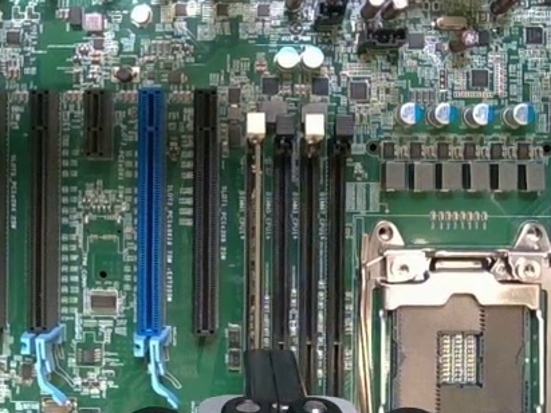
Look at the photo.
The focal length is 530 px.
> Say whether the point at column 484, row 2 is located less than 10 centimeters from the camera that shot this. (Y/N)
N
> how far away is the point at column 271, row 256 from the point at column 484, row 2
12.8 centimeters
> So how far away from us is the point at column 124, row 121 in this picture?
19.7 centimeters
> Straight-line distance, the point at column 331, row 40 to the point at column 536, row 125?
8.5 centimeters
> Along the viewing direction, how far away is the point at column 331, row 40?
20.0 centimeters
> Tell me the distance from the viewpoint to the point at column 382, row 110.
20.3 centimeters
> From the camera, how far is the point at column 536, row 125?
20.8 centimeters
